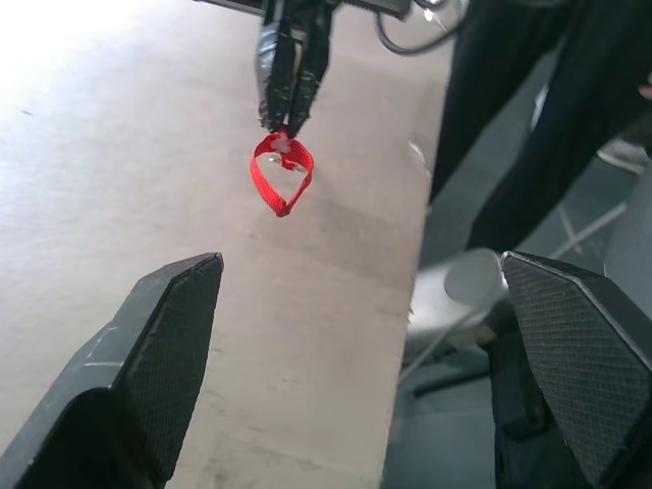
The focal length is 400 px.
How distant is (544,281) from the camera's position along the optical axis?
8.5 centimetres

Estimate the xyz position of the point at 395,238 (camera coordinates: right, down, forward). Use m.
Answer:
(0.041, -0.004, 0.238)

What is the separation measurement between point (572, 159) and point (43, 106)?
3.021ft

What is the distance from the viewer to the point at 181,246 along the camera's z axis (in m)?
0.212

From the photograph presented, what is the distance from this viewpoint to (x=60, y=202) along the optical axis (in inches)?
8.50

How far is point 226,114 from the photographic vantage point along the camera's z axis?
28.5cm

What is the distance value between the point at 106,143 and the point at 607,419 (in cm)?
27.6

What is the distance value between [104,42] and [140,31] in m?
0.034

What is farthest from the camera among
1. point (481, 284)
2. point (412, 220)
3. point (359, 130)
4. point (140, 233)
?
point (481, 284)

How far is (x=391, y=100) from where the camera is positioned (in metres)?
0.328

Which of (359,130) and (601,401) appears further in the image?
(359,130)

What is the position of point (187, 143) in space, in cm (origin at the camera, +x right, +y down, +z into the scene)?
(-9.0, -6.7, 26.0)

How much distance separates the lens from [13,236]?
19.9 cm

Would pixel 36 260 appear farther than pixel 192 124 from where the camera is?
No

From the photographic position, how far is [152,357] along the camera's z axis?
0.065 meters

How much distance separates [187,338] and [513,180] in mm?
1013

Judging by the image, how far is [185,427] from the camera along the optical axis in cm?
7.8

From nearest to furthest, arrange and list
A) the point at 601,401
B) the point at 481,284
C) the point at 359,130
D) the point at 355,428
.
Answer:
the point at 601,401, the point at 355,428, the point at 359,130, the point at 481,284

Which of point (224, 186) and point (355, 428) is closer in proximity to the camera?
point (355, 428)

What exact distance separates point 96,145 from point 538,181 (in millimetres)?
911

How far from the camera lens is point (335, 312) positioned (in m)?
0.203

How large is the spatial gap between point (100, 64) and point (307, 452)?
0.305 meters

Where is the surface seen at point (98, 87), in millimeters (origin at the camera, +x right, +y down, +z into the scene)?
(-161, -113, 280)
